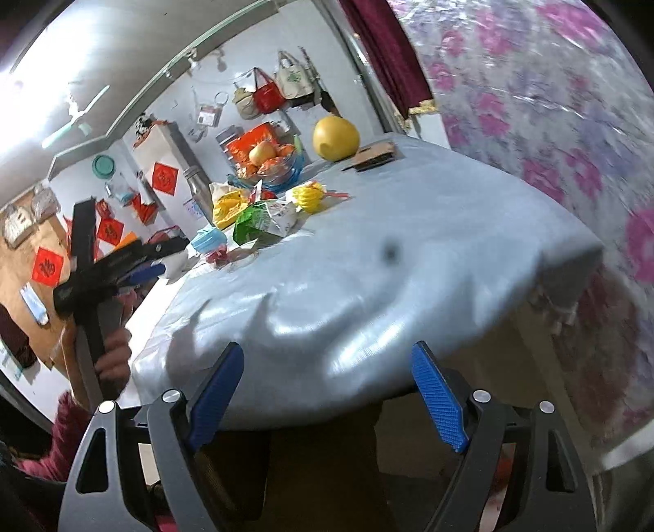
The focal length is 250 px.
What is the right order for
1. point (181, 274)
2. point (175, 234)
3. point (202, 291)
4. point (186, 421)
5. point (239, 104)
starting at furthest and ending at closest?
point (175, 234) → point (239, 104) → point (181, 274) → point (202, 291) → point (186, 421)

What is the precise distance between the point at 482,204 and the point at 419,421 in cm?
73.4

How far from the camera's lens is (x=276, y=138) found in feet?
6.758

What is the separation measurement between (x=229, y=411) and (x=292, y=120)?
103.60 inches

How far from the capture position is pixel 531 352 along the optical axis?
2.051 ft

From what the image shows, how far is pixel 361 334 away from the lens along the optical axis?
0.549 feet

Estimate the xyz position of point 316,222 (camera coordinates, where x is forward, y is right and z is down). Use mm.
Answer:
(343, -18, -77)

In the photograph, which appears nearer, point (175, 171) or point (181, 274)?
point (181, 274)

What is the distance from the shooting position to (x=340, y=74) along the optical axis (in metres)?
1.764

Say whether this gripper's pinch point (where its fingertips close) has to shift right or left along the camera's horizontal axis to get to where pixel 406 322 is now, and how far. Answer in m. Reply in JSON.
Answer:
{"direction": "right", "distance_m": 0.047}

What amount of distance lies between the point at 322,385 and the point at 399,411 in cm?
72.6

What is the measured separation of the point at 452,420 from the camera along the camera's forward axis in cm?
6.8

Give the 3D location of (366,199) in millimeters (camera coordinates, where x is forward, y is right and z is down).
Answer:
(327, 49, -106)

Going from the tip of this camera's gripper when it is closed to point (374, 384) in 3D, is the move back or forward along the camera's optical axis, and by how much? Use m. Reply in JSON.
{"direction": "forward", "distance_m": 0.022}

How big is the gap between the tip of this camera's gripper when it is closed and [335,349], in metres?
0.045

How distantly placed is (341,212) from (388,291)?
0.186 m

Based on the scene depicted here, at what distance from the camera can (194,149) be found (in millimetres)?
2279

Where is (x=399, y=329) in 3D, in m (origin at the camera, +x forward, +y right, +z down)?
(0.153, 0.044, 0.033)

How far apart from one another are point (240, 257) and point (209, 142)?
8.626ft

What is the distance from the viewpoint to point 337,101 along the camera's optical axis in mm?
1943

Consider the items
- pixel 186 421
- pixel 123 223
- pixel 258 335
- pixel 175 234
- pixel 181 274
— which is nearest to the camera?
pixel 186 421

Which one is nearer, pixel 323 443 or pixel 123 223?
pixel 323 443

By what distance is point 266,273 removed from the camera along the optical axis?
28.9 centimetres

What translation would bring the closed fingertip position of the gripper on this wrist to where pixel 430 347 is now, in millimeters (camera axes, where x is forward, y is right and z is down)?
(11, 60, 6)

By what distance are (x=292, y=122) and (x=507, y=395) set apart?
2.690 m

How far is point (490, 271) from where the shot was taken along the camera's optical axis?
13.3cm

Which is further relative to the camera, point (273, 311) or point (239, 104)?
point (239, 104)
